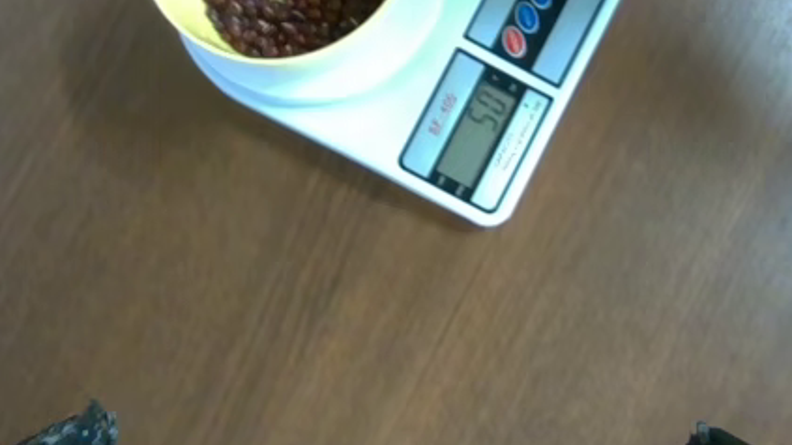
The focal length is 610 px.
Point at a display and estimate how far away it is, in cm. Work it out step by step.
Location: (491, 105)
Edges: (455, 179), (499, 91)
Apparent size = √((499 − 455)² + (179 − 91)²) = 98 px
Physical size ≈ 5.1 cm
Depth = focal length × physical size / apparent size = 610 × 5.1 / 98 = 31.7 cm
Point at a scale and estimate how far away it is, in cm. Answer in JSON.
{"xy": [437, 109], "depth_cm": 30.5}
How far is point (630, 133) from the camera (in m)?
0.32
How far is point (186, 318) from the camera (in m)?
0.33
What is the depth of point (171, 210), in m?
0.33
